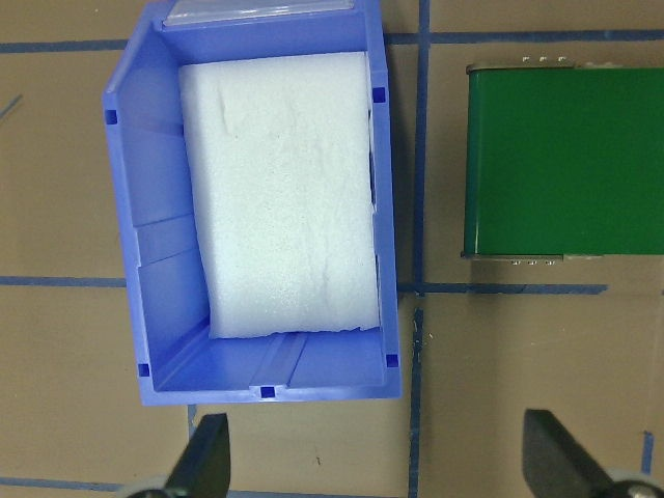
the spot at <536, 328> depth (cm)	48.4
the spot at <150, 93> distance from lens (cm)	39.2
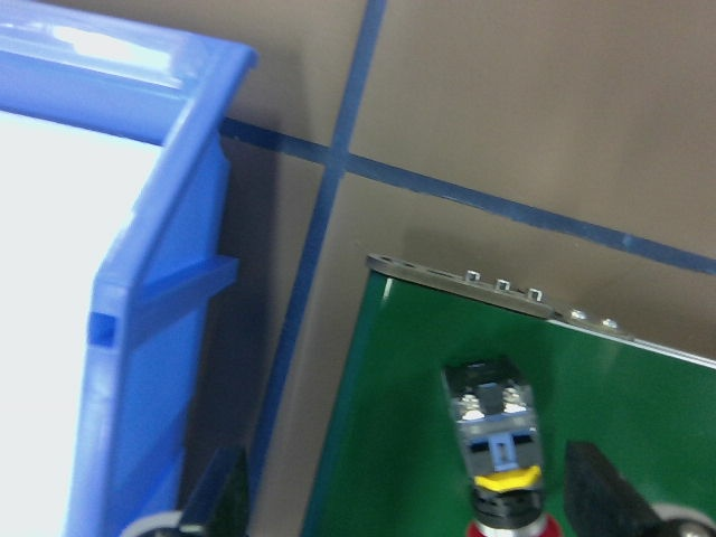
the spot at <201, 17> depth (cm)	27.2
the spot at <217, 441> distance from lens (cm)	30.9
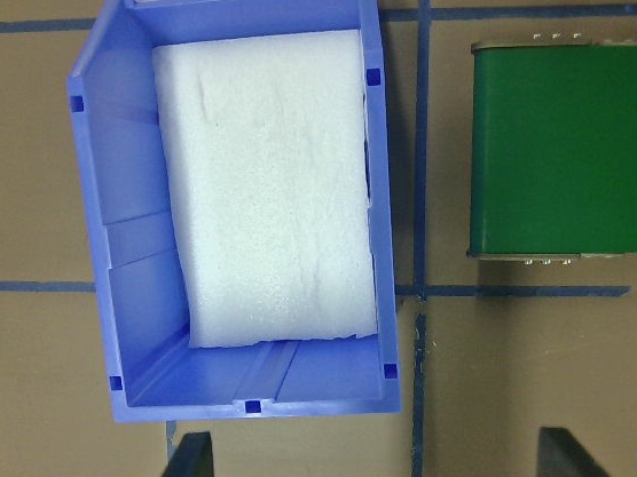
the spot at <432, 272> depth (cm)	47.8
the spot at <379, 159> distance from lens (cm)	33.5
